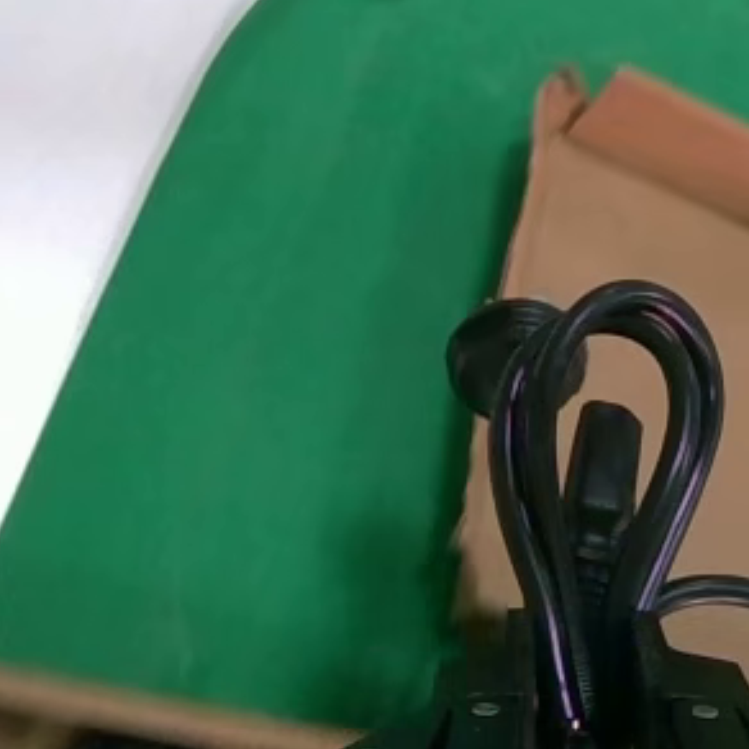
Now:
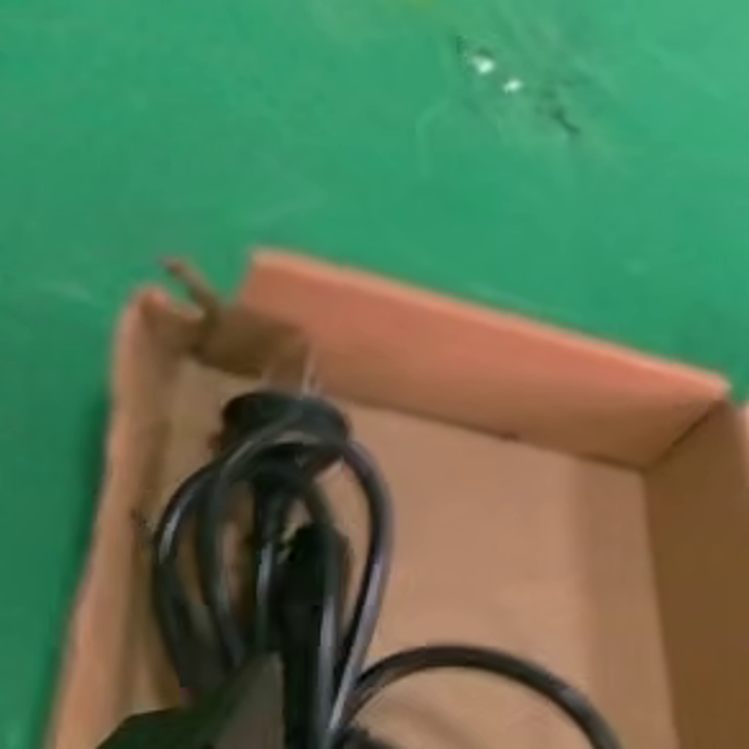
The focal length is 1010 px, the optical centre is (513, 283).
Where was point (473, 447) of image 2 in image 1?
[724, 227]
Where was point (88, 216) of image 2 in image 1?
[503, 41]
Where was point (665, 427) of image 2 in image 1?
out of view
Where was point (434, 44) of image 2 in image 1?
out of view
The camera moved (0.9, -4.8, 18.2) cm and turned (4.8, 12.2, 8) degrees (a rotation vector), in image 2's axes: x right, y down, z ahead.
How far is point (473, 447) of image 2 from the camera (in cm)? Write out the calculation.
Match in image 1: (724, 227)
Lens distortion: small
Corrected for the turn = (724, 227) rotated by (-4.8, -12.2, -8) degrees = (503, 299)
Parallax in y = 299 - 447 = -148 px
Pixels from centre = 299 - 283 = 16 px
Depth = (focal length * move down - pixels from centre * move ahead) / parallax = (1010 * (-4.8) - 16 * 18.2) / (-148) = (-4848 - 291.2) / (-148) = -5139.2 / (-148) = 34.7 cm
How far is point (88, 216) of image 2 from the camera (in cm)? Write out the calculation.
Match in image 1: (503, 41)
Lens distortion: small
Corrected for the turn = (503, 41) rotated by (-4.8, -12.2, -8) degrees = (258, 142)
Parallax in x = 258 - 88 = 170 px
Pixels from centre = 258 - 513 = -255 px
Depth = (focal length * move right - pixels from centre * move ahead) / parallax = (1010 * 0.9 - (-255) * 18.2) / 170 = (909 - (-4641)) / 170 = 5550 / 170 = 32.6 cm
